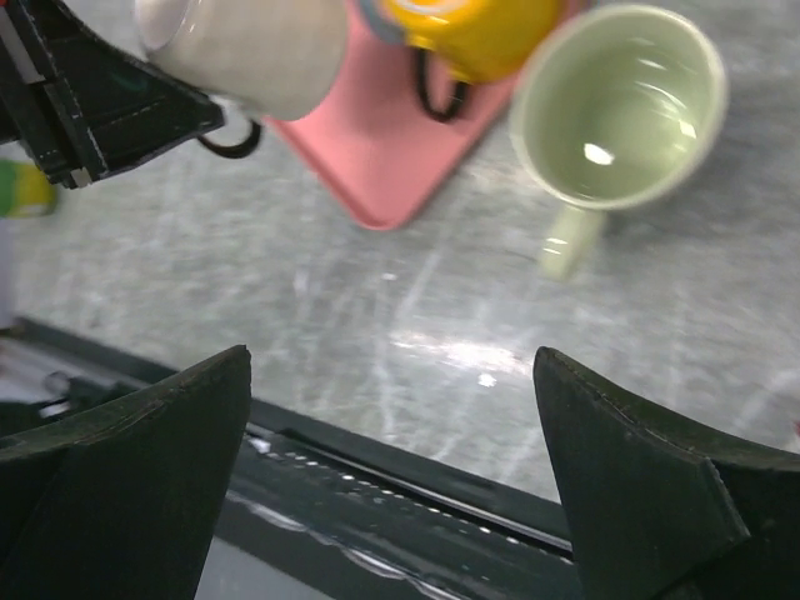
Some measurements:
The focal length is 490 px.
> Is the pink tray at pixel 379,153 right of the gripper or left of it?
Left, judging by the image.
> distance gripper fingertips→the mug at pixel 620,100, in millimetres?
The gap is 234 mm.
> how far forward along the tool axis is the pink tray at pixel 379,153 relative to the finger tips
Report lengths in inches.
It's 9.5 in.
